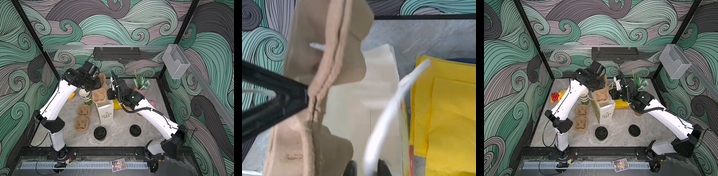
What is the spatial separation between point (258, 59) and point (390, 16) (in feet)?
1.853

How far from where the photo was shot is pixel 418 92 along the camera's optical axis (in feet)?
1.029

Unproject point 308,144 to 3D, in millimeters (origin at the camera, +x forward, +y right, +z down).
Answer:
(81, -28, 29)

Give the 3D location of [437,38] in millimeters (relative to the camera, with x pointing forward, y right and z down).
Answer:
(440, 249, -146)

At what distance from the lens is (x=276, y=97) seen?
93mm

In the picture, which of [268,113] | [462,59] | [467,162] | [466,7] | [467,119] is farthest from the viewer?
[466,7]

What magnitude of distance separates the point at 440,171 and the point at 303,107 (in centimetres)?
27.7

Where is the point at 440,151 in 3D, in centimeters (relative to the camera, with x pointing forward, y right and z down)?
(26.5, 15.5, 11.3)

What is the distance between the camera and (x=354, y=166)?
92 mm

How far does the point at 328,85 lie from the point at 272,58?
683 millimetres

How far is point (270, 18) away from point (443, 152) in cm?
74.1

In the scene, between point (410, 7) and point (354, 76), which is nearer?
point (354, 76)

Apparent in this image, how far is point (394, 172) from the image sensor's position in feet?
0.794

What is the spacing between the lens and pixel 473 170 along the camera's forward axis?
0.838ft

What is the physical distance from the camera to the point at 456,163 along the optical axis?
0.259 meters

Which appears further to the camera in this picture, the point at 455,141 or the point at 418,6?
the point at 418,6

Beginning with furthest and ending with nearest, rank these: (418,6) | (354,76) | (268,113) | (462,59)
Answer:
(418,6)
(462,59)
(354,76)
(268,113)

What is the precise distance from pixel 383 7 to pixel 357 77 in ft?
1.795

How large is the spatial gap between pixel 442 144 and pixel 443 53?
0.861ft

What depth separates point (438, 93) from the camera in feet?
1.006

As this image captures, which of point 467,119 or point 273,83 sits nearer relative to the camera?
point 273,83

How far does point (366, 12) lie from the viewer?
11.7cm

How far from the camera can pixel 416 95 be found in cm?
31.2
